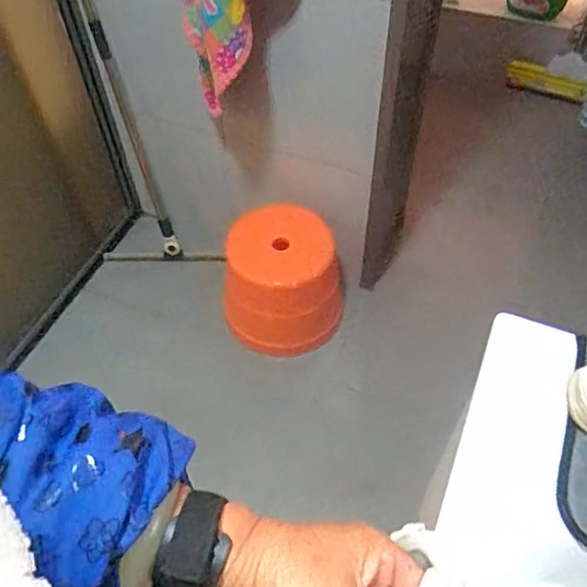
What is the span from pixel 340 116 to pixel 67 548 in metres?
1.164

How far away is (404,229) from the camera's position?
1619 mm

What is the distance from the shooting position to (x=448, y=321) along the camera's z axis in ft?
4.844

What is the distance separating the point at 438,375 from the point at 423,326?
0.411 ft

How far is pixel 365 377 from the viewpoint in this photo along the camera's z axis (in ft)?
5.027

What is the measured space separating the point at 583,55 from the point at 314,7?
1224mm

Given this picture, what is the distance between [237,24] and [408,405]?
962 mm

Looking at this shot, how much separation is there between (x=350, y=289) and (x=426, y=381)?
1.062ft

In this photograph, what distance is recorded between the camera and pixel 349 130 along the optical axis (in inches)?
53.03

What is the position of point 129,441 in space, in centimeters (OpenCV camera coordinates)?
(-8.7, 7.8, 31.7)

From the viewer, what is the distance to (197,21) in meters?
0.996

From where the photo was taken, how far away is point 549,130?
6.877 feet

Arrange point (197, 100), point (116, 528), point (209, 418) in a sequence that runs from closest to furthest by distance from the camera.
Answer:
point (116, 528)
point (197, 100)
point (209, 418)

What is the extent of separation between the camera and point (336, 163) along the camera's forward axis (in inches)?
56.16

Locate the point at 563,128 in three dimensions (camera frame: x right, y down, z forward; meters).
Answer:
(0.924, -0.564, 2.060)

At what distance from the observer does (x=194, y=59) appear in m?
1.115

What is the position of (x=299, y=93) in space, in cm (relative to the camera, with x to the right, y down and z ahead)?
(1.4, -42.0, 125.1)

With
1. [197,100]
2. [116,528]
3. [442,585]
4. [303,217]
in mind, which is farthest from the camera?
[303,217]

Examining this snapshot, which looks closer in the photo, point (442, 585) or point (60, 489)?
point (60, 489)

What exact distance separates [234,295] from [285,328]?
145 millimetres

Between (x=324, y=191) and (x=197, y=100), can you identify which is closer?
(x=197, y=100)

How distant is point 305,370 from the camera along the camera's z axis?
1573mm
